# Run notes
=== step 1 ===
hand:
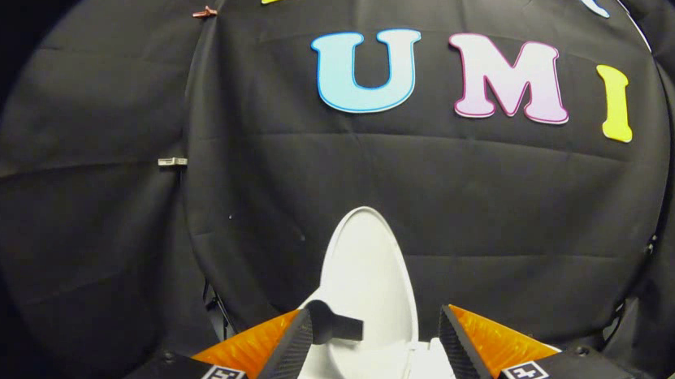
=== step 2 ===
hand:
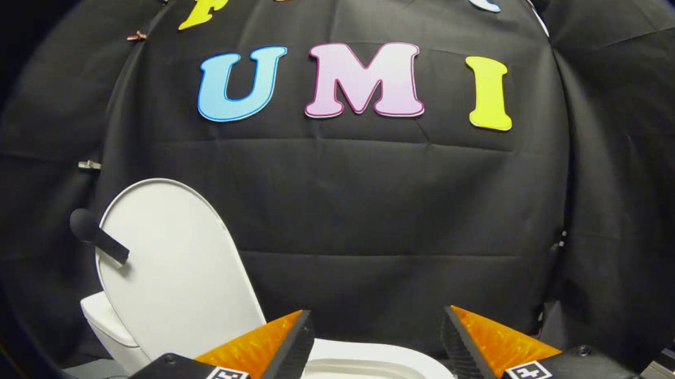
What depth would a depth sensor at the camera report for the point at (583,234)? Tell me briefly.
Somewhere near 59.9cm.

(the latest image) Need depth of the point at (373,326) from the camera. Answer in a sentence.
The depth is 75.8cm.

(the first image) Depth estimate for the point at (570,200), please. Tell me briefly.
58.2cm from the camera.

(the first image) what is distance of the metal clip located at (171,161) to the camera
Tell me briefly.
Roughly 84.9cm.

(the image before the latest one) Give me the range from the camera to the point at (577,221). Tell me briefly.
58.0cm.

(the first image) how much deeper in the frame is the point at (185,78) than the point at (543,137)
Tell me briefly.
By about 24.2cm.

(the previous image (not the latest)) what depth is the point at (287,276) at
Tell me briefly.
Depth: 89.7cm.

